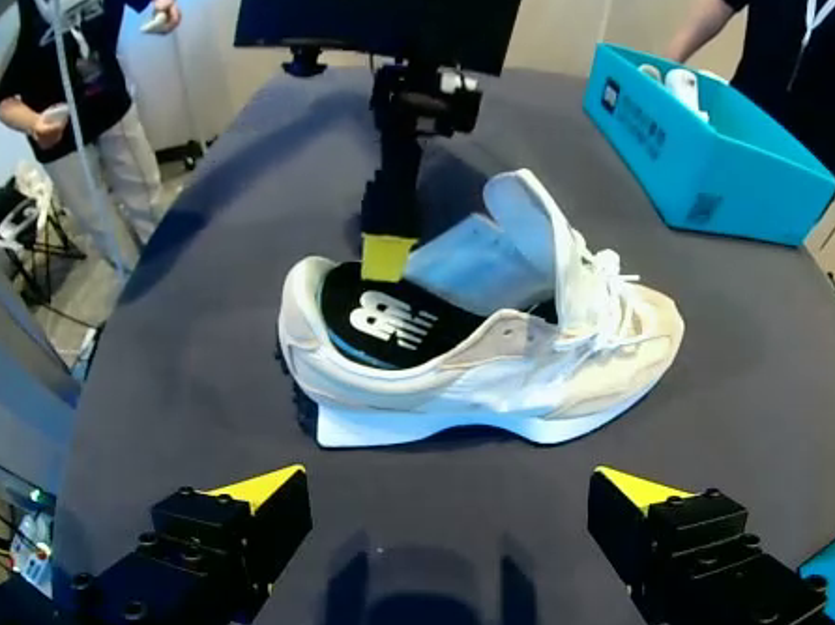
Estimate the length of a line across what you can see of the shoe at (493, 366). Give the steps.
Real size ≈ 14.0 cm
Edge pixels: (437, 238), (524, 437)
Apparent size = √((524 − 437)² + (437 − 238)²) = 217 px
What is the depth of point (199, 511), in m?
0.06
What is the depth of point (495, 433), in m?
0.27
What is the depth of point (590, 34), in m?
1.29
